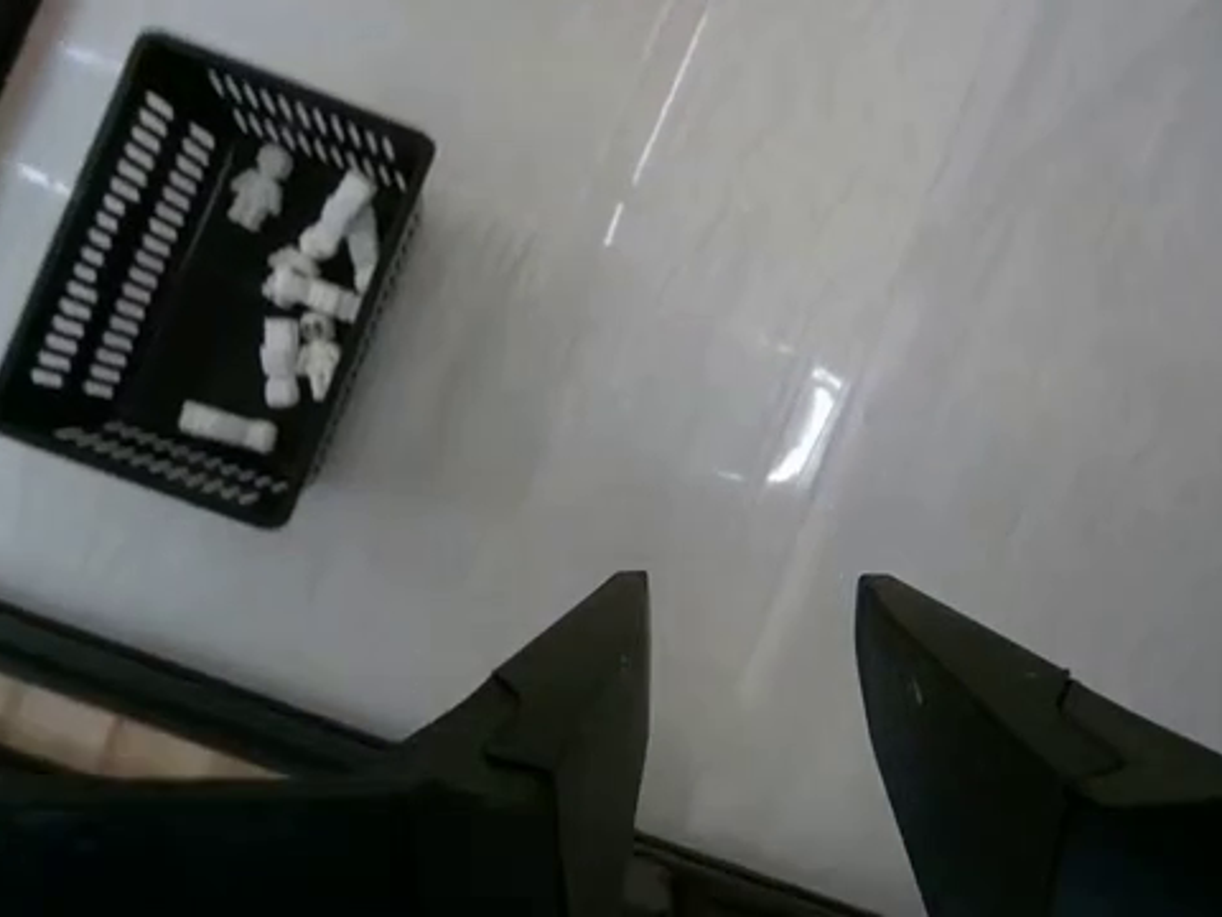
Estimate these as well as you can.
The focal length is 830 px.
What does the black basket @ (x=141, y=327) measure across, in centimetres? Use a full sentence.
Edge to edge, the black basket @ (x=141, y=327) spans 11.4 cm.
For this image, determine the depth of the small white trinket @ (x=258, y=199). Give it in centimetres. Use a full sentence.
Looking through the camera, the small white trinket @ (x=258, y=199) is about 33.6 cm away.
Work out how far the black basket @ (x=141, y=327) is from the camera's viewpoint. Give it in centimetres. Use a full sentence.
The black basket @ (x=141, y=327) has a depth from the camera of 33.3 cm.
